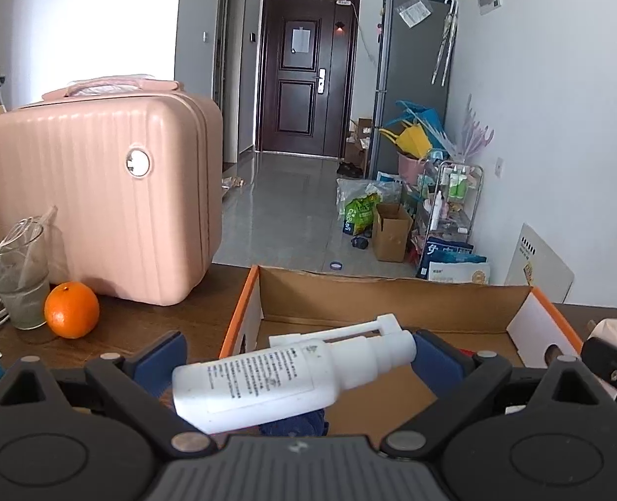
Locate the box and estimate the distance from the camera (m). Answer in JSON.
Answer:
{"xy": [391, 295], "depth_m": 0.384}

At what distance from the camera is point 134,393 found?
0.074 m

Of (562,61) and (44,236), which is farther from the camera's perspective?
(562,61)

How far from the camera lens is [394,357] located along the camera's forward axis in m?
0.132

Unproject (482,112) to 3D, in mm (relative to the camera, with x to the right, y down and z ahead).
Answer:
(984, -776, 1815)

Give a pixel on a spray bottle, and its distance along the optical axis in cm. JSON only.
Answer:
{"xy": [282, 379], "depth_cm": 12.1}

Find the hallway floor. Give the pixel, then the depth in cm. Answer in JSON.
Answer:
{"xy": [287, 212], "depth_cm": 283.6}

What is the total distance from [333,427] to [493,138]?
1804 mm

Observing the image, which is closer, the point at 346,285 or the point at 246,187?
the point at 346,285

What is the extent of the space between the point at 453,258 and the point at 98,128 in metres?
1.646

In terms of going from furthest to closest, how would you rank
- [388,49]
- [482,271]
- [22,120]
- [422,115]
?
1. [388,49]
2. [422,115]
3. [482,271]
4. [22,120]

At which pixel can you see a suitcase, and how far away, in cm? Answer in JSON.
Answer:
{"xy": [105, 192], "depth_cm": 32.6}

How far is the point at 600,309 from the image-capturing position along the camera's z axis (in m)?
0.461

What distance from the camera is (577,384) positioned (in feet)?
0.242

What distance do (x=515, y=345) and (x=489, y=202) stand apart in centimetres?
148.0

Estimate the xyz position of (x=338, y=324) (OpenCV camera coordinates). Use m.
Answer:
(0.033, 0.081, 0.401)

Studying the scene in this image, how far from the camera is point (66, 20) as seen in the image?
6.676 ft

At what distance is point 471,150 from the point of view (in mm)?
1950

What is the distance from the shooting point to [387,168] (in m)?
2.810

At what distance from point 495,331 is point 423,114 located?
2139 millimetres

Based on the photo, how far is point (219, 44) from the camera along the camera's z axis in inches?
118.74
